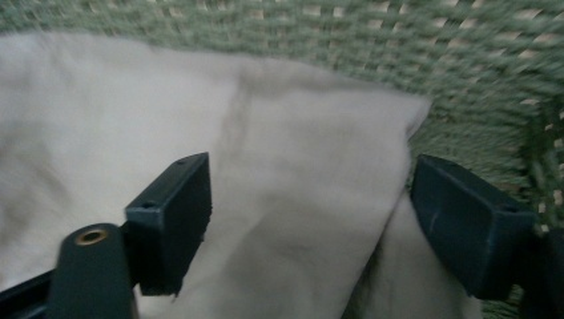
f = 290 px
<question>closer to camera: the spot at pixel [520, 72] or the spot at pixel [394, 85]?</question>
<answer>The spot at pixel [520, 72].</answer>
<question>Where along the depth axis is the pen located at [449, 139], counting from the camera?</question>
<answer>Not in frame.</answer>
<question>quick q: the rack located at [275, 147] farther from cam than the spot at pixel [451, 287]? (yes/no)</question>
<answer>Not in the image.</answer>
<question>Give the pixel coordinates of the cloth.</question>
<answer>[200, 120]</answer>
